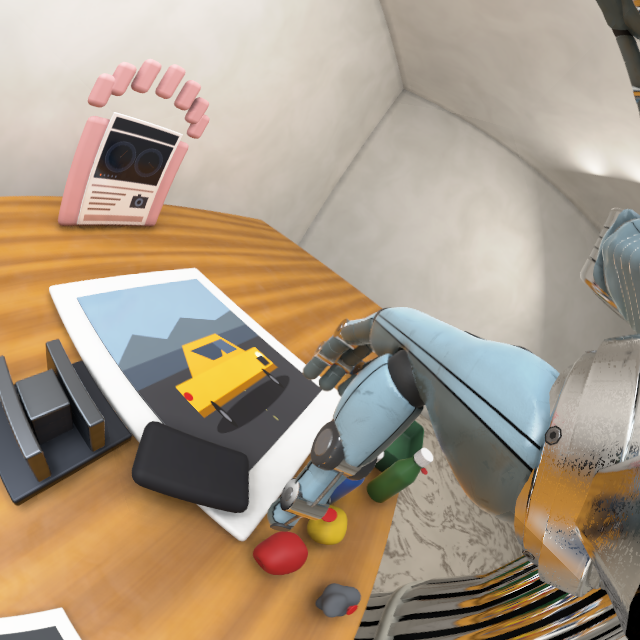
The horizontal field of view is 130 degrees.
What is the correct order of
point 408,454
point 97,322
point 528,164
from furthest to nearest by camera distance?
1. point 528,164
2. point 408,454
3. point 97,322

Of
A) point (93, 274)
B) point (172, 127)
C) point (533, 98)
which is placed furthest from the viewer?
point (533, 98)

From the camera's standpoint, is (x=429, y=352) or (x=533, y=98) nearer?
(x=429, y=352)

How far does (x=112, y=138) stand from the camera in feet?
1.355

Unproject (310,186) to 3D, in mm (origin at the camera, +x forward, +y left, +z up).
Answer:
(1980, 72, 1013)

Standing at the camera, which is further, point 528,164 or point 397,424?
point 528,164

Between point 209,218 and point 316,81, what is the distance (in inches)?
39.09

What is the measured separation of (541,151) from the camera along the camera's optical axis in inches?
52.84

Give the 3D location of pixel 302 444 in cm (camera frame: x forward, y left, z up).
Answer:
(40.1, 2.7, -18.9)

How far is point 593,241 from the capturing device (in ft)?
5.028

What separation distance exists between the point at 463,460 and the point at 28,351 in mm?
455

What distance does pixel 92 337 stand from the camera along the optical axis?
31.4 centimetres

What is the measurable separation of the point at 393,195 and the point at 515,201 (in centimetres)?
104.5

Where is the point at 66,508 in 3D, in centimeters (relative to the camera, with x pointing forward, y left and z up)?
(14.7, 24.3, -18.1)

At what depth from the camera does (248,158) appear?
127.1 centimetres

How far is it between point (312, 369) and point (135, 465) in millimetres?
199

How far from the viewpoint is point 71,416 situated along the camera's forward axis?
0.196 metres

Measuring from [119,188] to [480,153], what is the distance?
8.030 feet

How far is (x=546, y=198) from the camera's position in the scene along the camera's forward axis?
1.646m

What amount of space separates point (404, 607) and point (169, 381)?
0.548m

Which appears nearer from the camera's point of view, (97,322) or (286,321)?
(97,322)

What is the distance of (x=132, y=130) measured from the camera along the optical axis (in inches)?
17.37

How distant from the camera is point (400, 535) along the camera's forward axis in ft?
3.783
